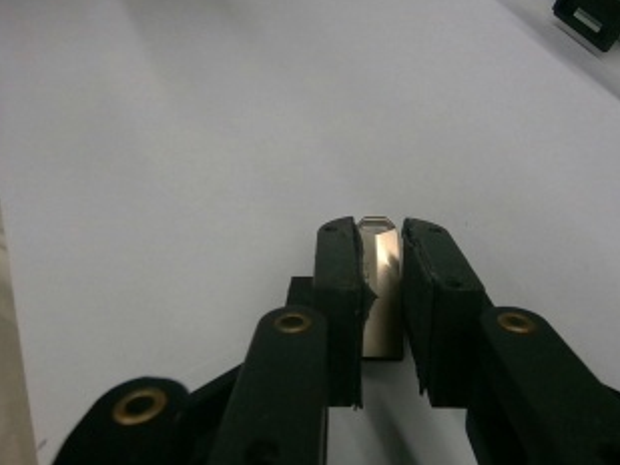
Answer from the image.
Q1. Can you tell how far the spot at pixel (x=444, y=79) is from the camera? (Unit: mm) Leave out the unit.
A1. 151

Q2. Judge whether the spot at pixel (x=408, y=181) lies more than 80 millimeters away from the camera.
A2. Yes.

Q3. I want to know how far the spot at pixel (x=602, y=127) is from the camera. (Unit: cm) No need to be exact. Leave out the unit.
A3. 13

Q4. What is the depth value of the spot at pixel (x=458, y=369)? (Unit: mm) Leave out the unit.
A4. 69

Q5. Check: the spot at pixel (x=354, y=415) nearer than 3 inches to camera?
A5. No.

